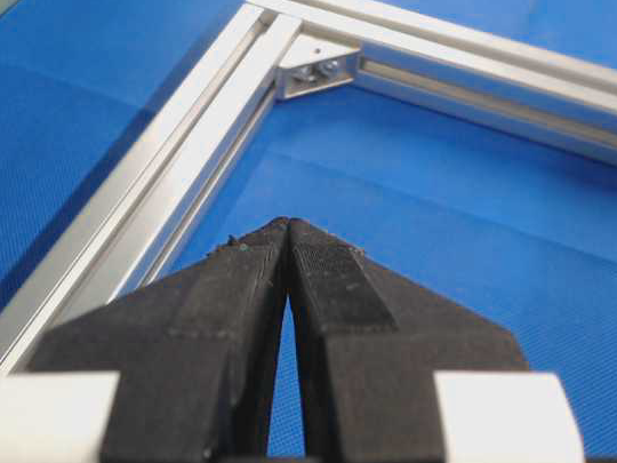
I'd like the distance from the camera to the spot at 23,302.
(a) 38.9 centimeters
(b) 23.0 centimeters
b
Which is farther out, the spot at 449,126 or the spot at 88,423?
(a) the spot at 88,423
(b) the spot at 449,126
b
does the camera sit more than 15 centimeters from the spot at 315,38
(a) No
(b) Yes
b
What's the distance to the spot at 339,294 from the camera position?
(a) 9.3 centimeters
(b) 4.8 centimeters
a
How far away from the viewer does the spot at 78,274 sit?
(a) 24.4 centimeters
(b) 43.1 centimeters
a
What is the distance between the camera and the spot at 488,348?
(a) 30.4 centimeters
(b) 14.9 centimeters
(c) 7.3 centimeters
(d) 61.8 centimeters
c
